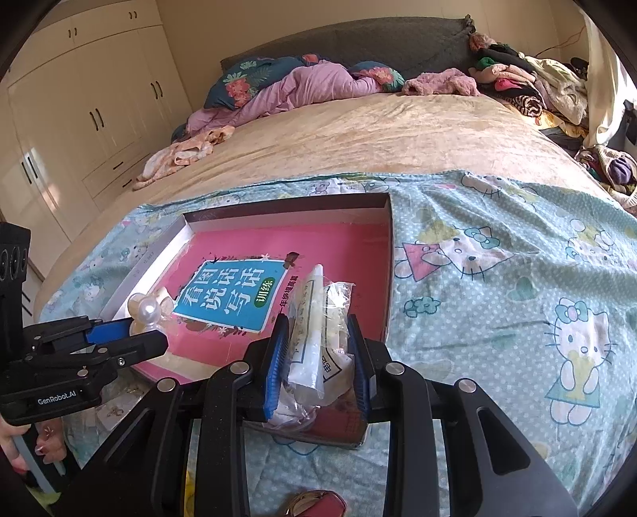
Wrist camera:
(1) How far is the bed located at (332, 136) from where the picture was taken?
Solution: 22.4 inches
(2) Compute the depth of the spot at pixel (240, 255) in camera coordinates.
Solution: 11.0 inches
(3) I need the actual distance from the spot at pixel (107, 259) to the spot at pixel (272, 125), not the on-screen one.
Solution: 33.2 inches
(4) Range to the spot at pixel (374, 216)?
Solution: 10.1 inches
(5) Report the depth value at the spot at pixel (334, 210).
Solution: 10.6 inches
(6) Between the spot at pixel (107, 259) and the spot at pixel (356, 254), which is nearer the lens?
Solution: the spot at pixel (356, 254)
